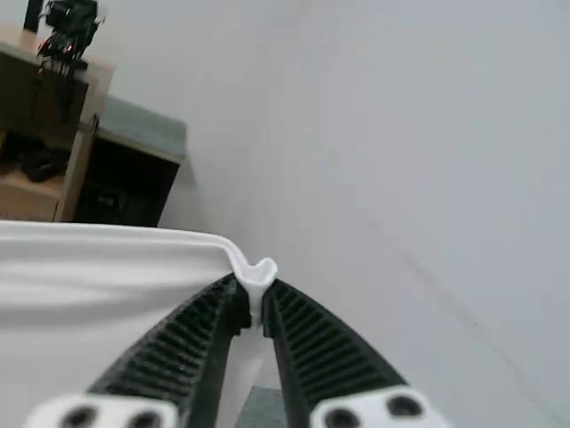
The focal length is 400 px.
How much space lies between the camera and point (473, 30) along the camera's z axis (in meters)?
0.70

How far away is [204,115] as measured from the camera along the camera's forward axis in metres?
1.67

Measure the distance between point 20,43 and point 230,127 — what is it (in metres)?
0.78

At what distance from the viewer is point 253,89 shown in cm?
157.1

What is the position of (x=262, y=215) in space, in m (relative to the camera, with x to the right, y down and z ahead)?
(-0.056, 0.021, 1.272)

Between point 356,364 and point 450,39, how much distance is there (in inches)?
31.15

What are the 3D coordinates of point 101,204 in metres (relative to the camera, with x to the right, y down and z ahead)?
(-0.672, -0.016, 1.533)

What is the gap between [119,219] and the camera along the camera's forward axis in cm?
159.1

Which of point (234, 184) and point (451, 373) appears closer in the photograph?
point (451, 373)

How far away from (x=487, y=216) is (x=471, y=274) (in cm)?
8.7

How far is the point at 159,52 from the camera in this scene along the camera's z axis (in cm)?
159.6

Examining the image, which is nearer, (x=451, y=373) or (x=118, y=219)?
(x=451, y=373)

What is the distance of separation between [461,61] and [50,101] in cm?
100.8

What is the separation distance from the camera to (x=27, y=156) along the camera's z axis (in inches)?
44.25

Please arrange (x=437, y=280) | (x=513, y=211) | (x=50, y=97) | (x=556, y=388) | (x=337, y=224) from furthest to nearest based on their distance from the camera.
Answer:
(x=50, y=97), (x=337, y=224), (x=437, y=280), (x=513, y=211), (x=556, y=388)

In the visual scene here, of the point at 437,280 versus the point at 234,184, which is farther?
the point at 234,184

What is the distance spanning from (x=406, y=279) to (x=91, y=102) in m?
0.95

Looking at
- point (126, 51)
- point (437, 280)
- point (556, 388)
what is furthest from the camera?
point (126, 51)

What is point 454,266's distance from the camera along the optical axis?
0.61m

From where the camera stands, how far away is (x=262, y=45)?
152.9cm

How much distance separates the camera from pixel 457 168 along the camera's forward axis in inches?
25.78

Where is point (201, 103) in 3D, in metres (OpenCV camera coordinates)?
(-0.321, -0.430, 1.662)

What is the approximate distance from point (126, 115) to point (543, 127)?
1.39 m
